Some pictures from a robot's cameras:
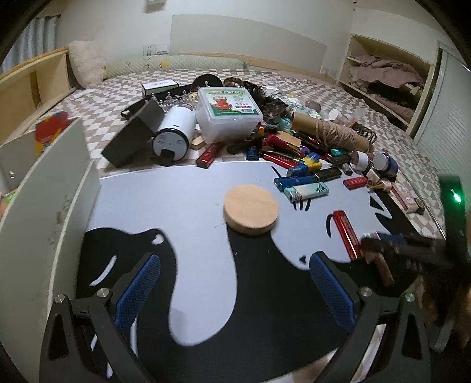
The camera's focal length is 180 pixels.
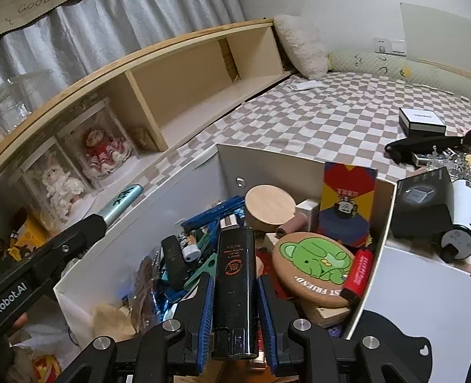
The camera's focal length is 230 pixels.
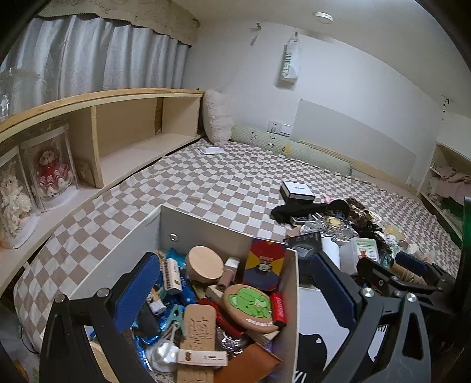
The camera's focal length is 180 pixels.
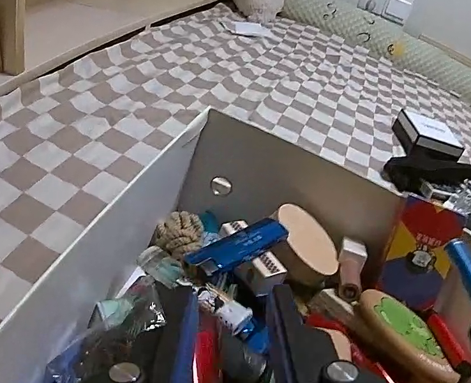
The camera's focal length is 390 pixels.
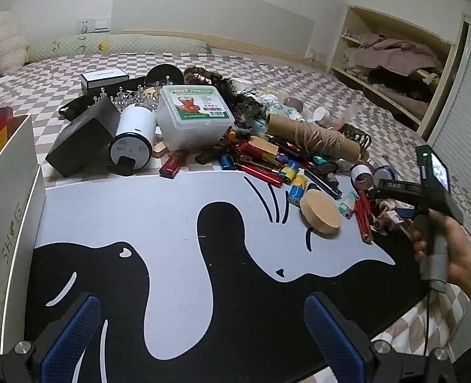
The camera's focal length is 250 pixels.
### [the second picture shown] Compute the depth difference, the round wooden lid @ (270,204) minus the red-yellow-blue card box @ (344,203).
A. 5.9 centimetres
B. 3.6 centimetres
A

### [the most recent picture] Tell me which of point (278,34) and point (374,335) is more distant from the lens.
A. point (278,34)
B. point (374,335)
A

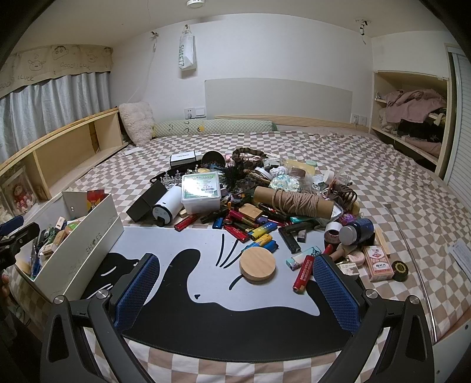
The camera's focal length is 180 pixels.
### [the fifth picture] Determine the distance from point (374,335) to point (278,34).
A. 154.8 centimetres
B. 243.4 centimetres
A

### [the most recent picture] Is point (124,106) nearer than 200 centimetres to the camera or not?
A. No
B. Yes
B

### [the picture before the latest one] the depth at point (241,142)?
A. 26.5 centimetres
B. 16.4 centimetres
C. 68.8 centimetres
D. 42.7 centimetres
D

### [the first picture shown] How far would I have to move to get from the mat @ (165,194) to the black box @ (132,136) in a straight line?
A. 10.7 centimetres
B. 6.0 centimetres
A

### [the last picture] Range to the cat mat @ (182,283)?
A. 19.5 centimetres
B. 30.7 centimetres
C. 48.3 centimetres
B

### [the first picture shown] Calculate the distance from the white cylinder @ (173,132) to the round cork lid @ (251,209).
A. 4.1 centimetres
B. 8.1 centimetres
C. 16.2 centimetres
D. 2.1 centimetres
C

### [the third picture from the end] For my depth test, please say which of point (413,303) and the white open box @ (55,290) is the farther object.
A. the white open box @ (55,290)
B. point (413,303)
B

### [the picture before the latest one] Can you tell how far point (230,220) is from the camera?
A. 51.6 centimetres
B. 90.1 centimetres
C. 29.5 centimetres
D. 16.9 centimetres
C

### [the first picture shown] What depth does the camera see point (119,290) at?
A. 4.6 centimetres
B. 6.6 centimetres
B

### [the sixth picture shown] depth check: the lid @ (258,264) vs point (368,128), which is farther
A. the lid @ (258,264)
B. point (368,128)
B

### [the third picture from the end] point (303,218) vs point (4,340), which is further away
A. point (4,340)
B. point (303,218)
B

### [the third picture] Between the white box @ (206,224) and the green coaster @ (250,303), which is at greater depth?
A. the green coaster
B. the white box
B

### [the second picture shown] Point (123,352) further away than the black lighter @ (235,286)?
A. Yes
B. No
B

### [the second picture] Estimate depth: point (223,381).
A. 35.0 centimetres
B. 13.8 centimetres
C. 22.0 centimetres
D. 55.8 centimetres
B

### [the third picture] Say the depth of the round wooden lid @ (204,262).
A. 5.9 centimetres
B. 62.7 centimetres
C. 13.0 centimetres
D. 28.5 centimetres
D

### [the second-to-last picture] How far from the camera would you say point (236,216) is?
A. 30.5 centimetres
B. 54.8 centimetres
A

